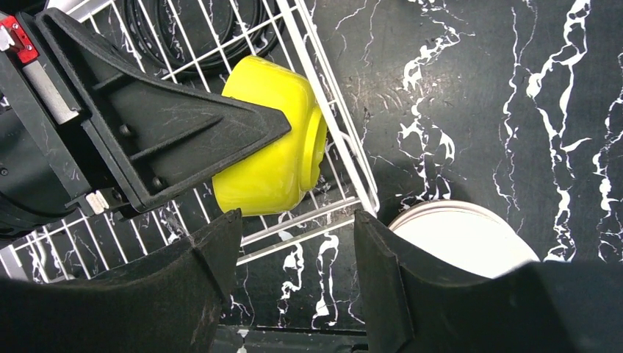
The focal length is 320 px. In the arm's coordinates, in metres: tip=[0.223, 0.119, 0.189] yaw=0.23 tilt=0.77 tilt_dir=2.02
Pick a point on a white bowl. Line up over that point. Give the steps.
White bowl: pixel (470, 235)
Spot straight below the gripper: (338, 176)
Offset right in the picture ≈ 0.100 m
Offset up in the picture ≈ -0.028 m
Picture right, in the arm's axes = (cos(yaw), sin(yaw)) = (cos(0.23), sin(0.23)) = (0.974, 0.228)
Picture up, in the arm's axes = (-sin(yaw), cos(yaw)) = (-0.228, 0.974)
Move = offset right × picture right + offset up × picture up = 0.100 × (0.974, 0.228) + (-0.028) × (-0.228, 0.974) = (0.104, -0.004) m
Goal = tip + move = (0.223, 0.119) + (0.104, -0.004) = (0.327, 0.115) m
Distance to move = √(0.104² + (-0.004)²) = 0.104 m
Lined up before the move (within 0.02 m)? 0.104 ≥ 0.02, so no
